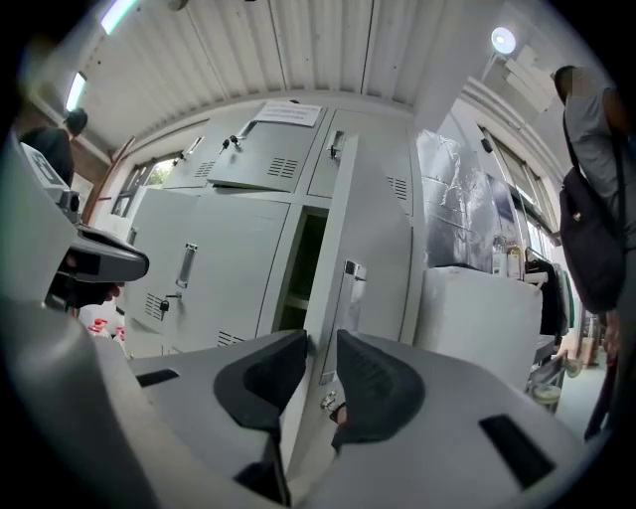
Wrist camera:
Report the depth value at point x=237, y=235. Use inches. I'd estimate 12.7 inches.
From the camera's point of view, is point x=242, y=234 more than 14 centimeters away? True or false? True.
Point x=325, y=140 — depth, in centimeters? Somewhere near 38.7 centimeters.
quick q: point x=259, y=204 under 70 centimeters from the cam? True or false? True.
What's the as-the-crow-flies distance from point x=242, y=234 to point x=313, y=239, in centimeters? Straight line: 17.2 centimeters.
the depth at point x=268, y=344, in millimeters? About 80 millimeters.
